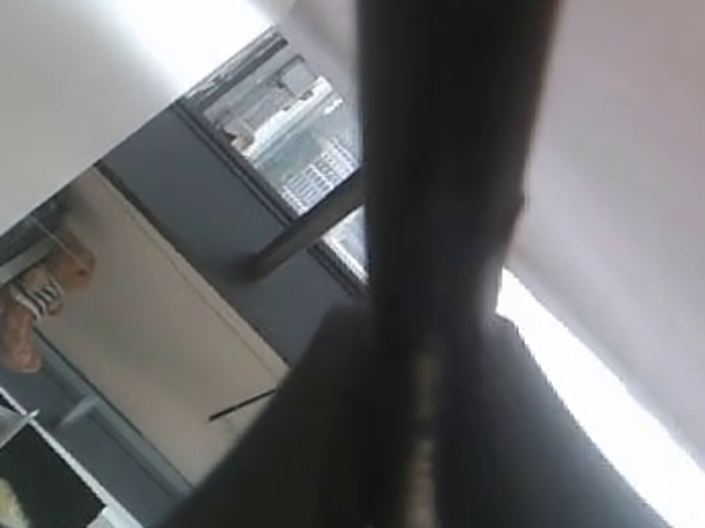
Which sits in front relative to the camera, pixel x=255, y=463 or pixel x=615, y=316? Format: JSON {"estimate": "pixel x=255, y=463"}
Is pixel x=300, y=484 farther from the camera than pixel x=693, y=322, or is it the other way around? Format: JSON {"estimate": "pixel x=693, y=322"}
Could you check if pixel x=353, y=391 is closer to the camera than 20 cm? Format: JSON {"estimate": true}
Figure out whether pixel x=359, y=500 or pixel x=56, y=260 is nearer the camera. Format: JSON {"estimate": "pixel x=359, y=500"}
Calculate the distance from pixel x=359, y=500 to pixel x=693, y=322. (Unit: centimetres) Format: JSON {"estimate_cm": 55.0}
